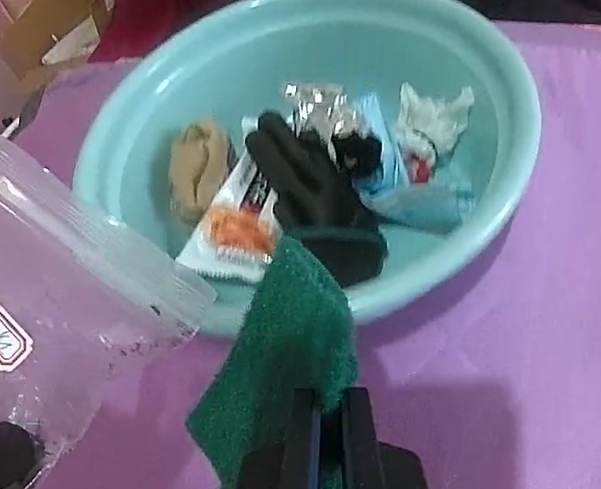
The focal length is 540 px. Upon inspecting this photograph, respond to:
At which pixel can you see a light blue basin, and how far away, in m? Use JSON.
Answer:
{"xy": [496, 79], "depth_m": 0.283}

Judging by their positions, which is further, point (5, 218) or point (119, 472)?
point (119, 472)

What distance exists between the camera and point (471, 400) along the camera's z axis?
0.266 metres

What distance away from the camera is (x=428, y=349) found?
0.952 feet

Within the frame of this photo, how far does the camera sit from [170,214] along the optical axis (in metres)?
0.358

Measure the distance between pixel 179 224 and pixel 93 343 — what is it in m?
0.202

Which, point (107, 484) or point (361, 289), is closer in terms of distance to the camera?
point (361, 289)

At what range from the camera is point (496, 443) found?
25.0 centimetres

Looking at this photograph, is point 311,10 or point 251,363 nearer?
point 251,363

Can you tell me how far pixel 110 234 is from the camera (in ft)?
0.541

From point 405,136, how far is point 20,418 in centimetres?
27.0

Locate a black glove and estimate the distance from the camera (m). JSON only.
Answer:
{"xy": [312, 193], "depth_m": 0.315}

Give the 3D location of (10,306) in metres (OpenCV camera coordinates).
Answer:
(-0.091, 0.018, 0.150)

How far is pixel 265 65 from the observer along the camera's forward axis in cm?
38.8

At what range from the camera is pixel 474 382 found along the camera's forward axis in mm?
272

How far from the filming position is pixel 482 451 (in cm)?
24.9

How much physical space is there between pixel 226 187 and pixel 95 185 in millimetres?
84

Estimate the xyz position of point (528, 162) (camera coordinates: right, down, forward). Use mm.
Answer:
(105, -39, 230)

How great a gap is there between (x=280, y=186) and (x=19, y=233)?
0.632 ft

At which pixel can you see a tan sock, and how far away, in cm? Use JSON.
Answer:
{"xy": [199, 166], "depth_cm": 33.4}
